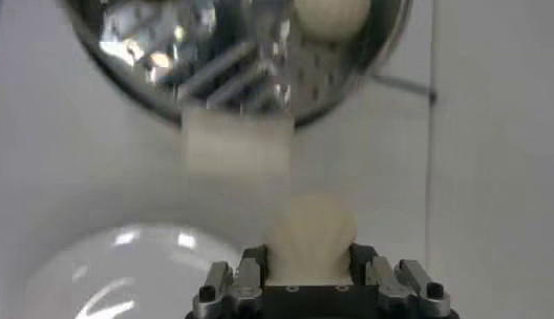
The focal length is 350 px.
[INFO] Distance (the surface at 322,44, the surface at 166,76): 0.15 meters.
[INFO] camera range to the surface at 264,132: 0.27 meters.
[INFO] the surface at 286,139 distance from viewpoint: 0.28 meters.
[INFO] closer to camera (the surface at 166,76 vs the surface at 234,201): The surface at 166,76.
